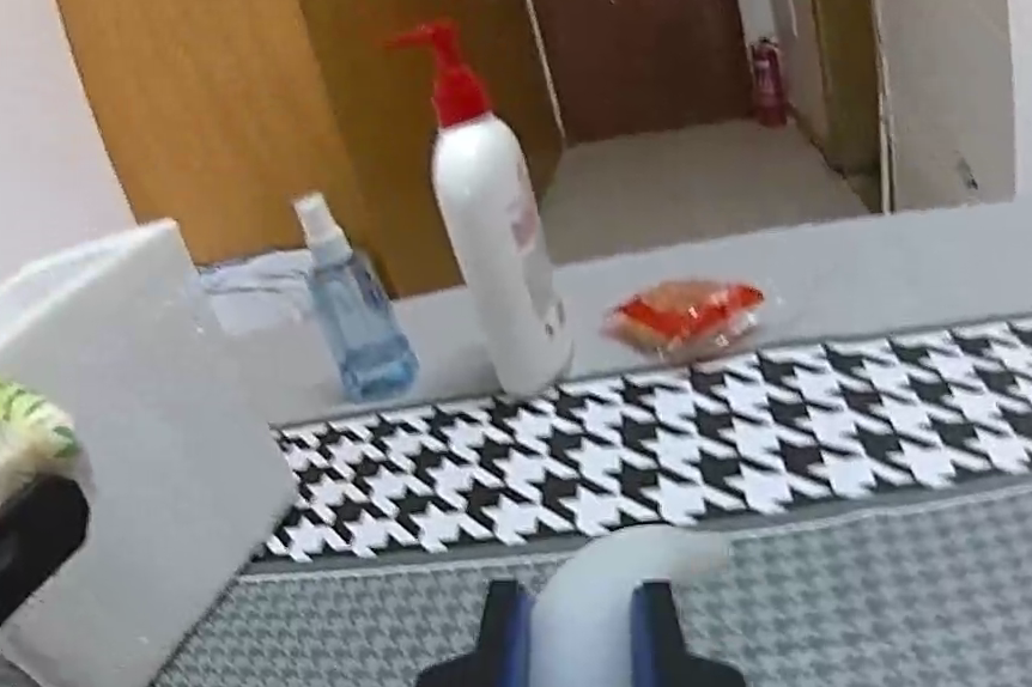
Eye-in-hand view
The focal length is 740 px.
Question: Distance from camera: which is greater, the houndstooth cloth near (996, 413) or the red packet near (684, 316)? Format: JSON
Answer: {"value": "red packet"}

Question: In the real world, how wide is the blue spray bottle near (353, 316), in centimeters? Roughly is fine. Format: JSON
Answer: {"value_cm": 4}

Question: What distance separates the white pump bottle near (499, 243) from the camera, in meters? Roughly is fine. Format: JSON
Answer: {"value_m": 0.35}

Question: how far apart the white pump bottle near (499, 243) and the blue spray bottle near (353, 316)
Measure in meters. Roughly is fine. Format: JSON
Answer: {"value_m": 0.12}

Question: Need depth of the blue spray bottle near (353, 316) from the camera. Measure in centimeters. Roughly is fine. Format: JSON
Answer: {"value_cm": 41}

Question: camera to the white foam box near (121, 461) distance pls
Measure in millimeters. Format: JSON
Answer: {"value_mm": 264}

